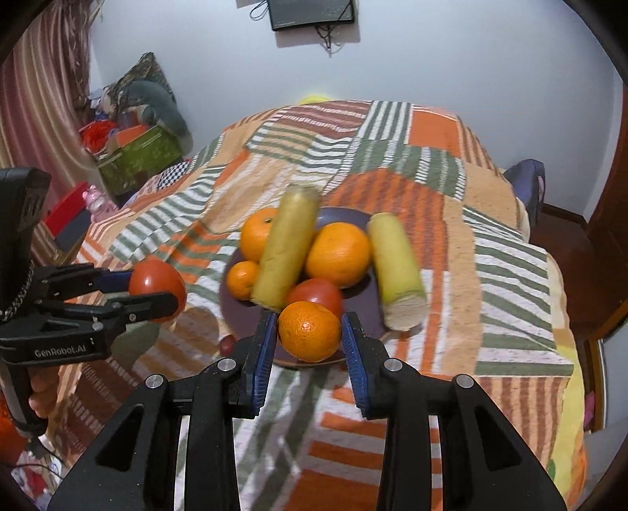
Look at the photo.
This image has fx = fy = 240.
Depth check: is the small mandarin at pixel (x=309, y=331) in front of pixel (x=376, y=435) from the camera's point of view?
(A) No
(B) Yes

B

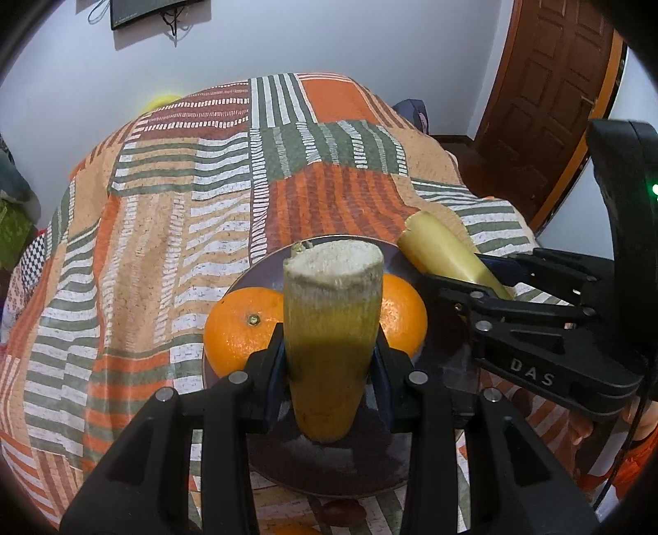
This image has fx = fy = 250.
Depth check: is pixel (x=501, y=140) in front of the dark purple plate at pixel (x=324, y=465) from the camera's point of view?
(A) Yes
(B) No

B

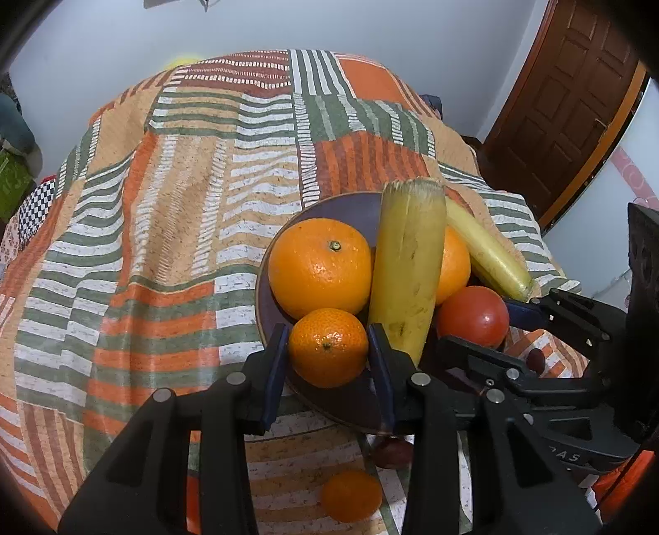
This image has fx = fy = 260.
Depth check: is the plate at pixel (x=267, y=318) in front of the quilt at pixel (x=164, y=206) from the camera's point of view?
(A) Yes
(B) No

A

